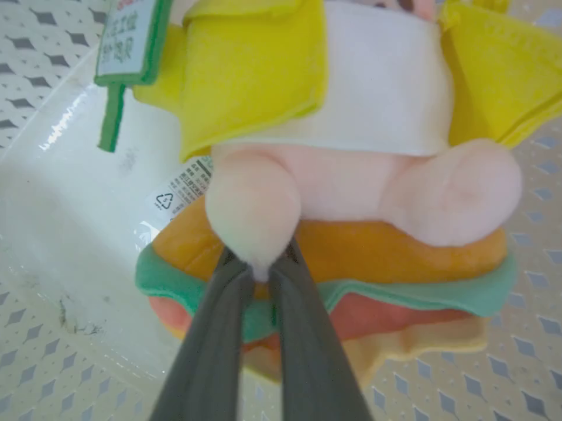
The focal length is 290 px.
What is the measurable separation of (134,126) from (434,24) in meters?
0.137

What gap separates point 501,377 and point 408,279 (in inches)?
2.41

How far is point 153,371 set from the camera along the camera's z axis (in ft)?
0.619

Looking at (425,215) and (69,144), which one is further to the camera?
(69,144)

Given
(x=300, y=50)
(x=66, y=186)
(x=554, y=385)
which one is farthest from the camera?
(x=66, y=186)

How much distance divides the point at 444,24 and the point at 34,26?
5.33 inches

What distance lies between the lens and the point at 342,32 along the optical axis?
75 millimetres

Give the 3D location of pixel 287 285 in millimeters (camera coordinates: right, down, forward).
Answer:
(1, 19, 72)

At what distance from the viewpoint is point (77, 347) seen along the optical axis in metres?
0.165

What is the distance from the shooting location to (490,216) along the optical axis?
8.3 centimetres

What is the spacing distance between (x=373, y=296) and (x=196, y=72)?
0.293 ft

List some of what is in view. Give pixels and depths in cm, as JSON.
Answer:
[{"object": "plush toy", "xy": [364, 193], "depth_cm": 9.3}]

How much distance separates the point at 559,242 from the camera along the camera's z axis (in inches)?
4.51

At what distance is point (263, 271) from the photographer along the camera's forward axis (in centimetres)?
8.1

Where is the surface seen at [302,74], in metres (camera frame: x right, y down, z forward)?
(0.005, -0.035, 0.072)

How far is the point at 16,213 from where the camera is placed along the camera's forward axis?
148 mm

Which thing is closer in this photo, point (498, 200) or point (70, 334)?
point (498, 200)

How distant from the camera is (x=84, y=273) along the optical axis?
0.170m
